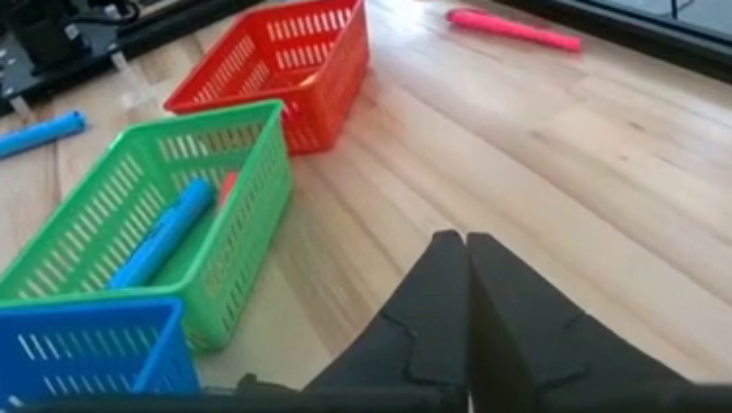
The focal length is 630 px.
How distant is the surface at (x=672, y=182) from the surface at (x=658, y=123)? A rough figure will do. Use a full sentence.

The segment joining the surface at (x=658, y=123) and the surface at (x=672, y=182) has a length of 53 mm.

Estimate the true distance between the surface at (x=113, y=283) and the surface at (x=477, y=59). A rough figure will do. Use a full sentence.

The Euclidean distance from the surface at (x=113, y=283) to the surface at (x=477, y=59) measures 293 mm.

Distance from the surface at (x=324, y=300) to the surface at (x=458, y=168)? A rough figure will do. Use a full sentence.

Taking depth into account, the surface at (x=458, y=168) and the surface at (x=324, y=300) are 114 mm apart.

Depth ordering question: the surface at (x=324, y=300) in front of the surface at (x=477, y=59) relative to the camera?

Yes.

